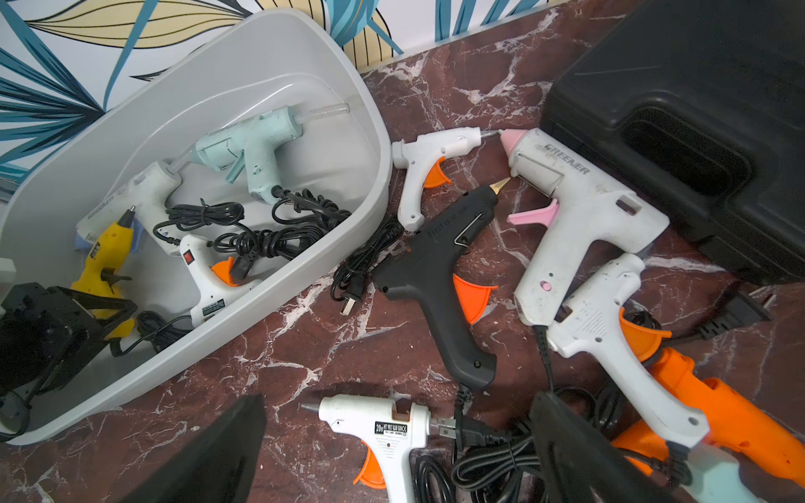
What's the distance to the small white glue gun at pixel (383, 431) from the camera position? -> 9.9 inches
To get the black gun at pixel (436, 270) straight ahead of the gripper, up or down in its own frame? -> Down
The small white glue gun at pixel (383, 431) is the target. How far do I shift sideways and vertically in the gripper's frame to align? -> Left 0.5 inches; down 6.3 inches
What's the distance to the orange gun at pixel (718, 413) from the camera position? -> 8.0 inches
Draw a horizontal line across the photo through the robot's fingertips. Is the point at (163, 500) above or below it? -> Below
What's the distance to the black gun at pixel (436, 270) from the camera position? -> 10.6 inches
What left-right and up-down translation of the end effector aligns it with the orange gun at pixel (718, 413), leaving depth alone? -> Right 9.1 inches; down 4.1 inches
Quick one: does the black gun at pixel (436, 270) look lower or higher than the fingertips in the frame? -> Higher
